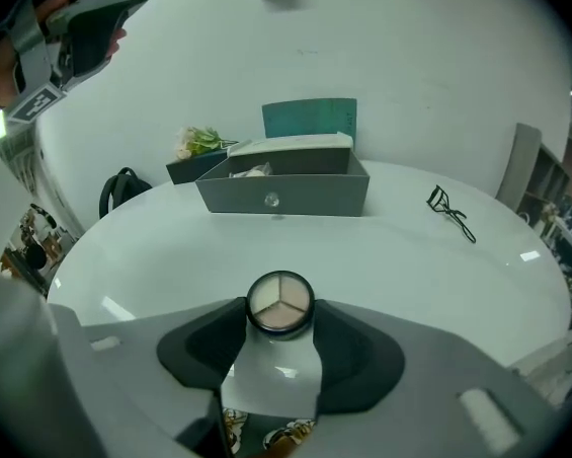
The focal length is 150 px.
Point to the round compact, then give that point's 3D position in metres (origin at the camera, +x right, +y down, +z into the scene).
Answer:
(280, 302), at (-0.003, 0.050, 0.099)

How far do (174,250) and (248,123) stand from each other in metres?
0.426

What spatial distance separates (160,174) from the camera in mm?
556

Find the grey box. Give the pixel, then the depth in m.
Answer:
(296, 195), 0.193 m

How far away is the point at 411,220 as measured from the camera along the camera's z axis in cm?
18.5

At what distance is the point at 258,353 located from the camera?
94 mm

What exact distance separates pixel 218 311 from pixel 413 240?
0.214m

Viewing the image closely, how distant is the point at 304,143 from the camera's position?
0.884ft

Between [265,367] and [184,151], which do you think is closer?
[265,367]

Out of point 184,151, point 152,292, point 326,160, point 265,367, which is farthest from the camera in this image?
point 184,151

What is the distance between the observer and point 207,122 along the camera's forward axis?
0.413 m

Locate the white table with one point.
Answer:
[427,265]

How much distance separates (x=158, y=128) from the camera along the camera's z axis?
42.2 centimetres

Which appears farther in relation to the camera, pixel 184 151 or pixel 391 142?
pixel 391 142

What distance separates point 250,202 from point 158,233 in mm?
179

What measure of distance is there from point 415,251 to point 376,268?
0.196 ft

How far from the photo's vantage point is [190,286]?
0.142m

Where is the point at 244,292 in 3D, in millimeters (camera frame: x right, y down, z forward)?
(-38, 59, 134)

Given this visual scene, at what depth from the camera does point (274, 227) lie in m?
0.203

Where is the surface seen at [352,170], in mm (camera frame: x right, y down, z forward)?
(112, -97, 234)
